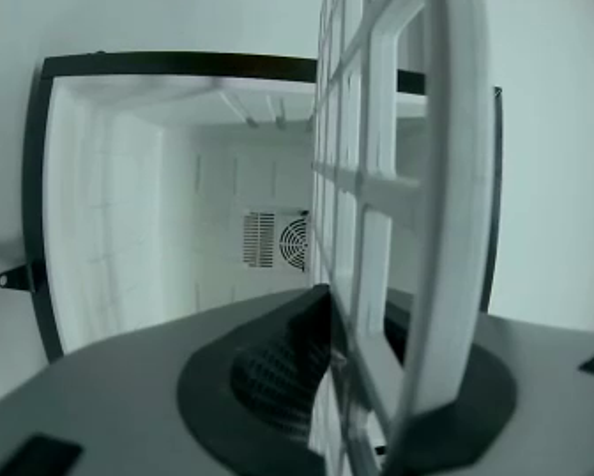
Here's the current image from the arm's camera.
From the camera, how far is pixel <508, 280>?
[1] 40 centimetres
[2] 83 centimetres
2
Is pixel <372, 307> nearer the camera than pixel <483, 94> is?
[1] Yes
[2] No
2
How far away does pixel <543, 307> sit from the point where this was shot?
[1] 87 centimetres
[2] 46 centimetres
1
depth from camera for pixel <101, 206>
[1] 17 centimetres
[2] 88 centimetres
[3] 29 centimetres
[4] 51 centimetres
3
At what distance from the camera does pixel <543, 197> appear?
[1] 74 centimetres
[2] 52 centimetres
1
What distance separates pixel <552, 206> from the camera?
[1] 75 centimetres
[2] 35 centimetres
1
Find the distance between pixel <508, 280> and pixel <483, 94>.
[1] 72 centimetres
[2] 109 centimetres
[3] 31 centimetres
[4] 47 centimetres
2
